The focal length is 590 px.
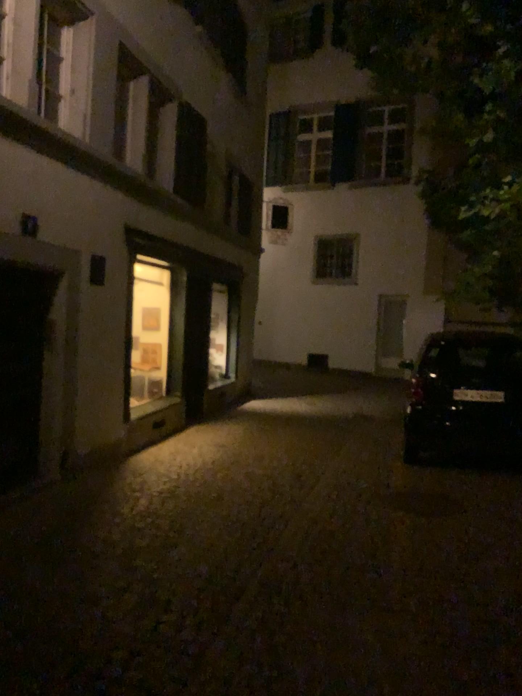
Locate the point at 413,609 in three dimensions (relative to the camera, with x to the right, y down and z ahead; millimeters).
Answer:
(855, 1497, 3264)

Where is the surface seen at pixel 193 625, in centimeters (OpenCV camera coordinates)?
(-35, 148, 305)

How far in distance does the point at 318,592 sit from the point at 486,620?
3.04ft

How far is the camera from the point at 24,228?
4398 mm

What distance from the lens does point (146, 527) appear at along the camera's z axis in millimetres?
4309

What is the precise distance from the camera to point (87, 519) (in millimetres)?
4359

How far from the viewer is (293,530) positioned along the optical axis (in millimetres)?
4477

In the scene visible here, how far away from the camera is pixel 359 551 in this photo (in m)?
4.07

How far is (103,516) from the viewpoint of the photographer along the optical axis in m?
4.44

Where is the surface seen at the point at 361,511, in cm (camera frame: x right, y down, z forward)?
(85, 144, 492)

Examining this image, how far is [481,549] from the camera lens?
412 centimetres

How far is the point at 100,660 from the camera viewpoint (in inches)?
104

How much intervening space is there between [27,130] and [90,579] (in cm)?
325

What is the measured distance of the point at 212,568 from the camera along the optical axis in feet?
12.2
